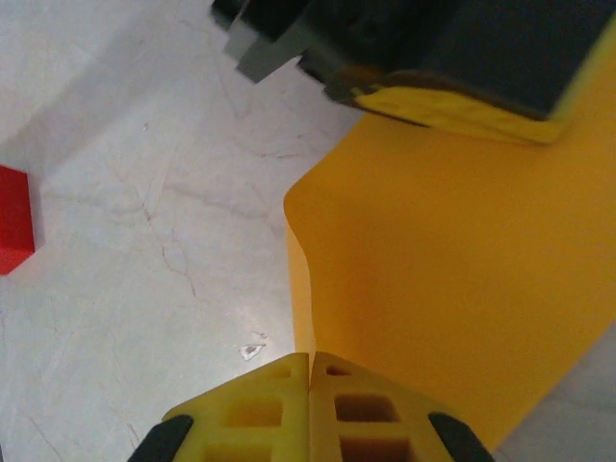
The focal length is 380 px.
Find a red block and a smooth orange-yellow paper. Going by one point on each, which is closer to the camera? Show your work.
Red block: at (15, 216), depth ≈ 23.3 cm
Smooth orange-yellow paper: at (452, 255), depth ≈ 12.0 cm
Compare the depths: 12.0 < 23.3
Closer: smooth orange-yellow paper
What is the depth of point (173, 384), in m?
0.162
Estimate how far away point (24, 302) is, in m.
0.225
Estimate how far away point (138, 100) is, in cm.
21.6
